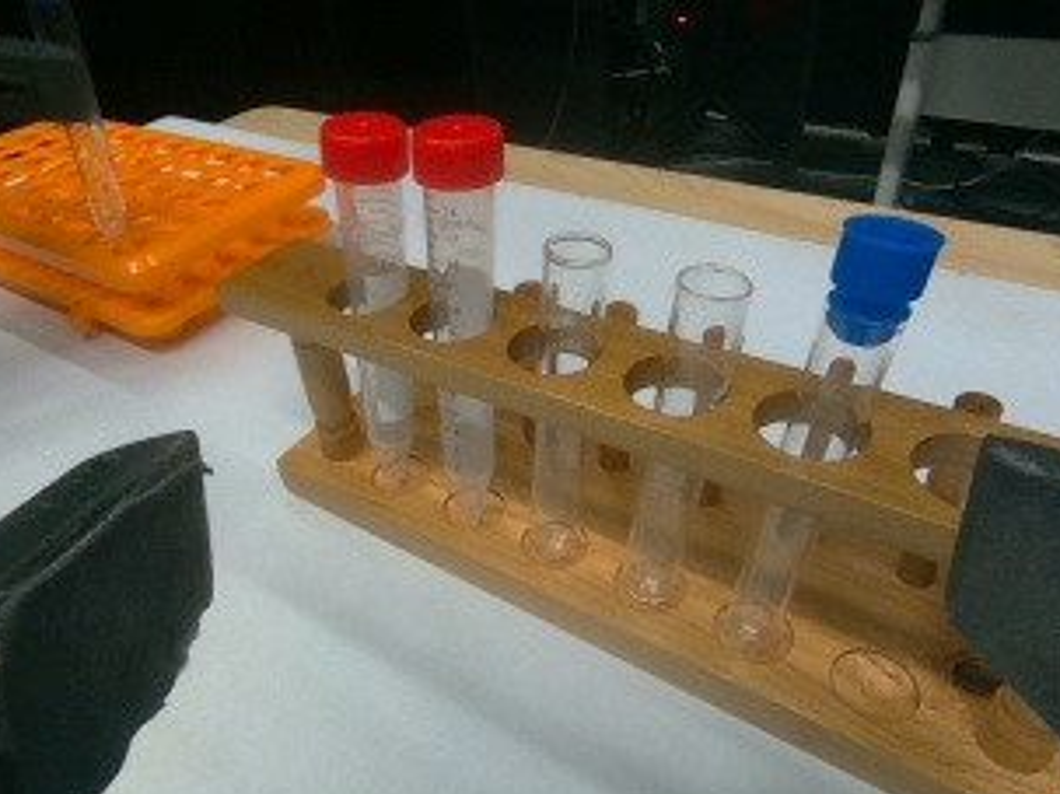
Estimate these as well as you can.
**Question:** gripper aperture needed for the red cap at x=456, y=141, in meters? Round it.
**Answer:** 0.02 meters

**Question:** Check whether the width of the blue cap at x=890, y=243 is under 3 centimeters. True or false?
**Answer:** True

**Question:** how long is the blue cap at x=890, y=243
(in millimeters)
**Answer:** 22 millimeters

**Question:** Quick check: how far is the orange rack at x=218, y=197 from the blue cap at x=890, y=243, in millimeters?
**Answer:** 328 millimeters

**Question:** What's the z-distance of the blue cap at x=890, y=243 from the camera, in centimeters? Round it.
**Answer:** 13 centimeters

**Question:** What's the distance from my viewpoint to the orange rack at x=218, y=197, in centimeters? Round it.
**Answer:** 37 centimeters

